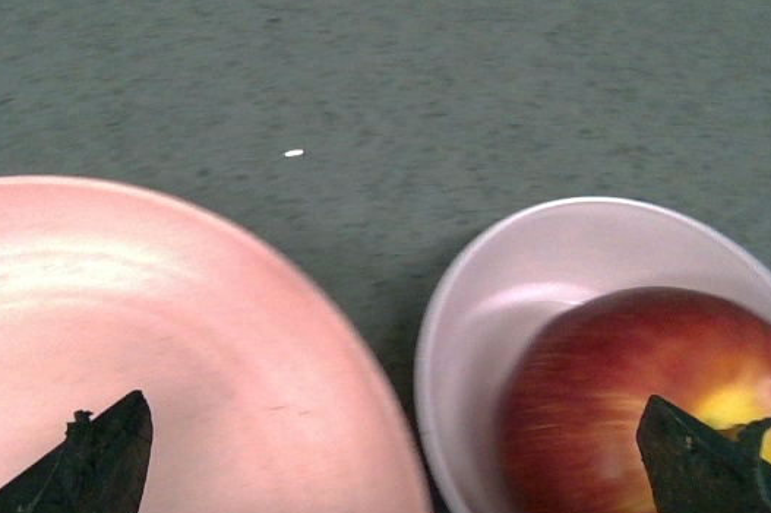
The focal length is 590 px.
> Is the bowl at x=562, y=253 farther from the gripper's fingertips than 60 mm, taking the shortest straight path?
yes
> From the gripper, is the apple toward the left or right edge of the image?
right
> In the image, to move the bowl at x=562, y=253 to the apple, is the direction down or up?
down
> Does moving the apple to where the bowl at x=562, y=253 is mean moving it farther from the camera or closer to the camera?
farther
